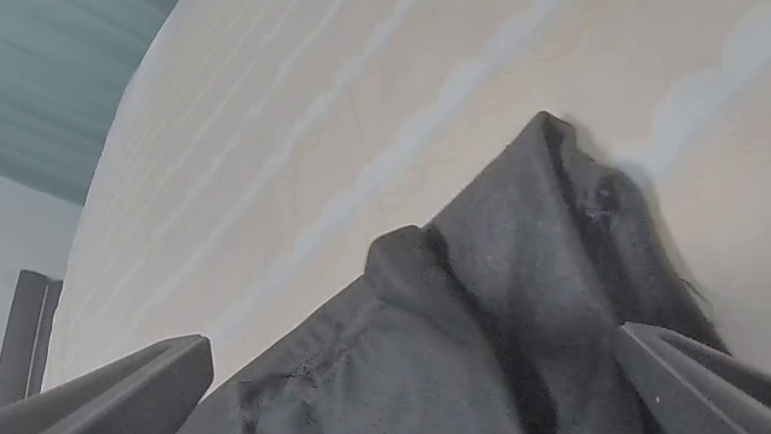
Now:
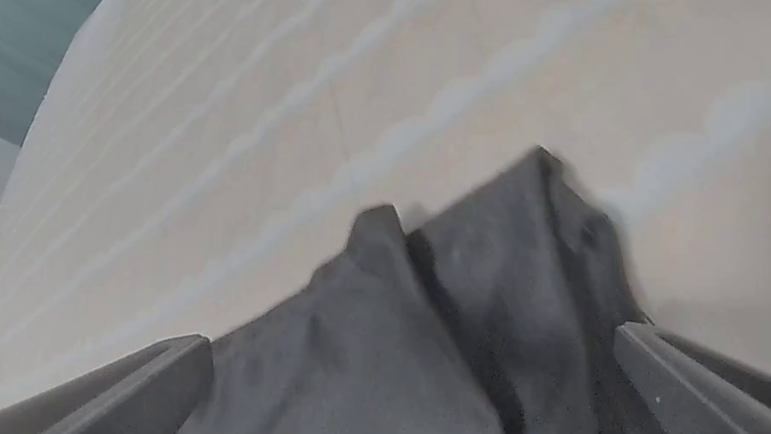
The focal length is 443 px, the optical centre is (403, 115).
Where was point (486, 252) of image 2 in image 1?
[502, 231]
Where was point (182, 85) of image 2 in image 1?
[218, 118]
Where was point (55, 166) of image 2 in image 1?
[114, 215]
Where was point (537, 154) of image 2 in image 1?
[543, 120]
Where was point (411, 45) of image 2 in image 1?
[417, 39]
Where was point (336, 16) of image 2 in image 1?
[348, 26]
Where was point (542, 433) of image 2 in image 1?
[574, 421]
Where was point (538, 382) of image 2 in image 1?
[566, 364]
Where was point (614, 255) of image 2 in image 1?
[641, 216]
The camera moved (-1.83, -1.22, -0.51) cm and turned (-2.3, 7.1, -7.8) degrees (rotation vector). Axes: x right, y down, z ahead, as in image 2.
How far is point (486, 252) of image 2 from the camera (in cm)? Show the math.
Match in image 1: (502, 231)
Lens distortion: small
Without the rotation = (502, 231) rotated by (2.3, -7.1, 7.8) degrees = (430, 219)
Shift in x = 430 - 486 = -56 px
Pixels from centre = 430 - 403 = 27 px
Depth = (focal length * move right - pixels from centre * move ahead) / shift = (443 * (-1.83) - 27 * (-0.51)) / (-56) = (-810.69 - (-13.77)) / (-56) = -796.92 / (-56) = 14.2 cm
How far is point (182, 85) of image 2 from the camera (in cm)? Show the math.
Match in image 1: (218, 118)
Lens distortion: too large to triangulate
Depth ≈ 39.6 cm
